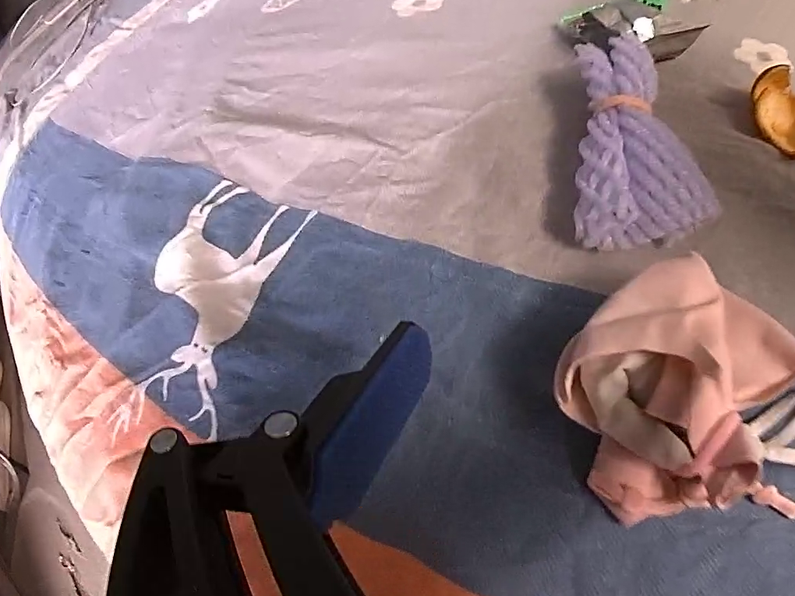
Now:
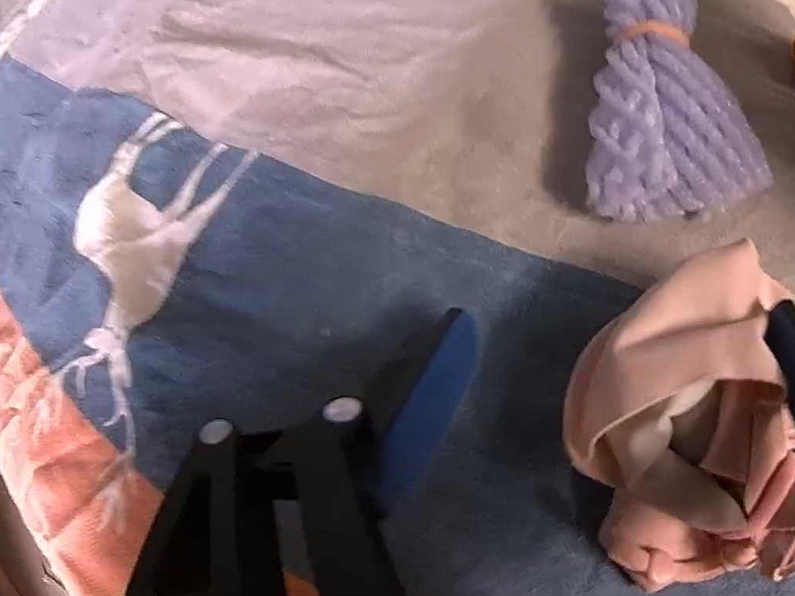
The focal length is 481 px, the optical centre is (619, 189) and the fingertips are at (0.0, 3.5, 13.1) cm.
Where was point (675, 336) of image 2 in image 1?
[622, 322]
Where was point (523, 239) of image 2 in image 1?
[529, 268]
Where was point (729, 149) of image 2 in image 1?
[683, 189]
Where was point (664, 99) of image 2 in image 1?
[630, 155]
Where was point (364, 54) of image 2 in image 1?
[396, 133]
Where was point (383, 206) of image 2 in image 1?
[422, 249]
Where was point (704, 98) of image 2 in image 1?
[661, 151]
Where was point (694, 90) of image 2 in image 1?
[653, 146]
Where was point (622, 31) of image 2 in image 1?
[599, 104]
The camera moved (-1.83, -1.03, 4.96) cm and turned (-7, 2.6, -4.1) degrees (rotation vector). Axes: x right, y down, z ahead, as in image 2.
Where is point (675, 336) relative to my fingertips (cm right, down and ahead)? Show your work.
Same point in image 1: (622, 322)
Lens distortion: small
With the camera's turn undone = (622, 322) rotated by (7, -2.6, 4.1) degrees = (593, 260)
Parallax in x = 593 − 675 = -82 px
Pixels from centre = 593 − 619 = -26 px
Depth = (focal length × move right − pixels from centre × move ahead) / parallax = (481 × (-1.83) − (-26) × 4.96) / (-82) = (-880.23 − (-128.96)) / (-82) = -751.27 / (-82) = 9.2 cm
Right of the camera = (x − centre x) × depth / focal length = (675 − 619) × 9.2 / 481 = 1.1 cm
Down from the camera = (y − centre y) × depth / focal length = (336 − 189) × 9.2 / 481 = 2.8 cm
From the fingertips = (right, down, depth) − fingertips = (1.1, 2.8, 9.2) − (0.0, 3.5, 13.1) = (1.1, -0.7, -3.9) cm
Between the fingers? maybe
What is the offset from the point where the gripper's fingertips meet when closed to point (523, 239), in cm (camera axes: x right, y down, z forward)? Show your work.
Same point in image 1: (529, 268)
Lens distortion: small
With the camera's turn undone = (529, 268) rotated by (7, -2.6, 4.1) degrees = (504, 202)
Parallax in y = 202 − 239 = -37 px
Pixels from centre = 202 − 189 = 13 px
Depth = (focal length × move down − pixels from centre × move ahead) / parallax = (481 × (-1.03) − 13 × 4.96) / (-37) = (-495.43 − 64.48) / (-37) = -559.91 / (-37) = 15.1 cm
Right of the camera = (x − centre x) × depth / focal length = (523 − 619) × 15.1 / 481 = -3.0 cm
Down from the camera = (y − centre y) × depth / focal length = (239 − 189) × 15.1 / 481 = 1.6 cm
From the fingertips = (right, down, depth) − fingertips = (-3.0, 1.6, 15.1) − (0.0, 3.5, 13.1) = (-3.0, -1.9, 2.0) cm
Between the fingers? no
